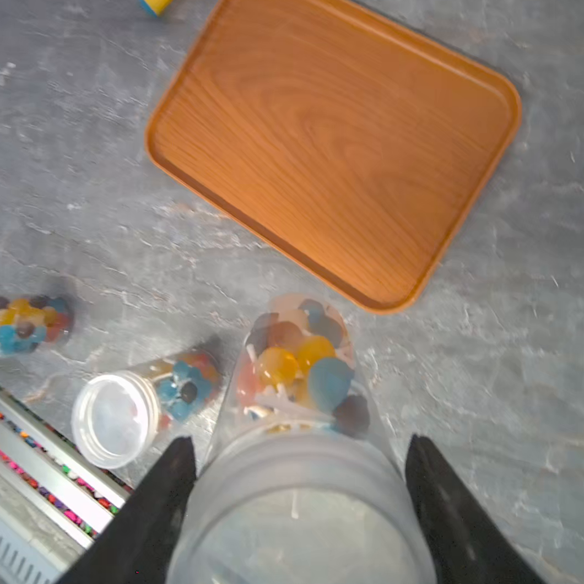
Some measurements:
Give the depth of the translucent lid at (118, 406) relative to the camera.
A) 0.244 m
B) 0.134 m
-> A
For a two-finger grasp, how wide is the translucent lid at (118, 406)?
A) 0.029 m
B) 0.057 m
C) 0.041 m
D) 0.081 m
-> B
